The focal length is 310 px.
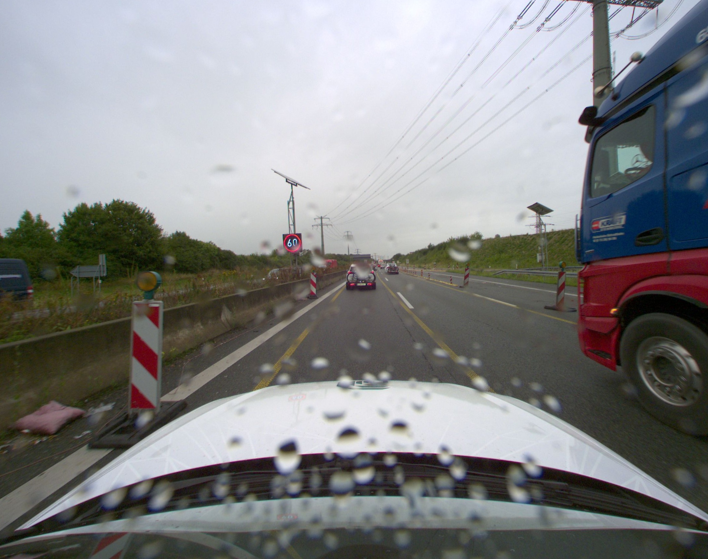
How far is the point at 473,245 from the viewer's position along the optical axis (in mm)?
73833

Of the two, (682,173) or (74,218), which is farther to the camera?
(74,218)

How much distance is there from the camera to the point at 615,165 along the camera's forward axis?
11.0 feet

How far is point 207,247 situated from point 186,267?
974cm

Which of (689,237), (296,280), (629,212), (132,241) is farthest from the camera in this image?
(132,241)

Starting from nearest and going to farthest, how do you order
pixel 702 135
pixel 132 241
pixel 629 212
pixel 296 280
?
pixel 702 135 → pixel 629 212 → pixel 296 280 → pixel 132 241

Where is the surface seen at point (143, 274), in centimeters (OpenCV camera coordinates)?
(-3147, -90, 4749)

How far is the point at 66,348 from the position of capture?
3661 mm

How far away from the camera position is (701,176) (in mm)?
2460

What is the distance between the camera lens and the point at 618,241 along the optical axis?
3337 millimetres

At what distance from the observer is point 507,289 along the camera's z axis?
16.9m

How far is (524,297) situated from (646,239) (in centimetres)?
1115

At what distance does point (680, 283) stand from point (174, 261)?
194 feet

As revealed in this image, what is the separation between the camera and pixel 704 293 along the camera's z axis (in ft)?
8.19

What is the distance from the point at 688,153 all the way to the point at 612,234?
1.07 metres

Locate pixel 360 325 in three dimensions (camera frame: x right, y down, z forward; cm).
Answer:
(16, 112, 785)

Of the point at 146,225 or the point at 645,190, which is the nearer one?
the point at 645,190

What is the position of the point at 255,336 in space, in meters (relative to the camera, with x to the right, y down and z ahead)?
(-2.13, 1.21, 6.93)

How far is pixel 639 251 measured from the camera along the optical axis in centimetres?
311

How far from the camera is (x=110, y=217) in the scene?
1757 inches

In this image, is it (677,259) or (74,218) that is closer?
(677,259)

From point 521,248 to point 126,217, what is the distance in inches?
2516

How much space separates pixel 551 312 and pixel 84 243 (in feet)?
175
